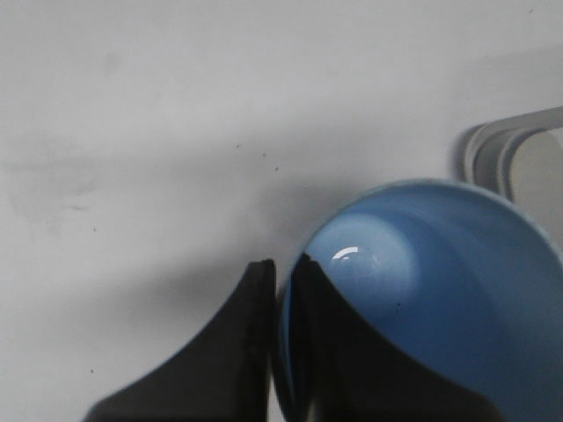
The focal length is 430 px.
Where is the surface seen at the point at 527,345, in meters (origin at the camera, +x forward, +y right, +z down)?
(0.142, 0.080, 0.050)

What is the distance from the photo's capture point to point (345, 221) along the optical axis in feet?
0.607

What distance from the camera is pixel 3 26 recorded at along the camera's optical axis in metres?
0.196

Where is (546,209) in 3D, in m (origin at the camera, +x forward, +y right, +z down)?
(0.197, 0.120, 0.008)

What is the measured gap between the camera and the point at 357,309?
184 millimetres

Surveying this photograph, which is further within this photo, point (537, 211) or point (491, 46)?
point (491, 46)

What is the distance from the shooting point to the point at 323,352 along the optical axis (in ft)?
0.242

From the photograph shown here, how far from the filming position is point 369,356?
7.3cm

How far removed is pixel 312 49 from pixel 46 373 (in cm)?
19.8

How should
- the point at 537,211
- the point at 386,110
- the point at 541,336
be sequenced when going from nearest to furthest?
the point at 541,336 < the point at 537,211 < the point at 386,110

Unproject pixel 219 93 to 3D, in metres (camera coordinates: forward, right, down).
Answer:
(0.211, -0.031, -0.048)

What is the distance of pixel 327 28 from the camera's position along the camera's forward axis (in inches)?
8.67

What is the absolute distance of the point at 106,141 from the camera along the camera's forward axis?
0.202 m

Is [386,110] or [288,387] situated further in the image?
[386,110]

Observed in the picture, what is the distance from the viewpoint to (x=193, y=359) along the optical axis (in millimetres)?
72

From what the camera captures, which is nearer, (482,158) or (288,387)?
(288,387)

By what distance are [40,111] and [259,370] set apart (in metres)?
0.174

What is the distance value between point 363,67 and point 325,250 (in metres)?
0.100

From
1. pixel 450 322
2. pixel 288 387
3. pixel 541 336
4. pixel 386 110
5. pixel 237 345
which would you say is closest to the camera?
pixel 237 345

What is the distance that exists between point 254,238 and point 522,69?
0.170 metres

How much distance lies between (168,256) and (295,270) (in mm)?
111

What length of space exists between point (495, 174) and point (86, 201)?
0.188m

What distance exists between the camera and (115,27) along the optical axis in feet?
0.669
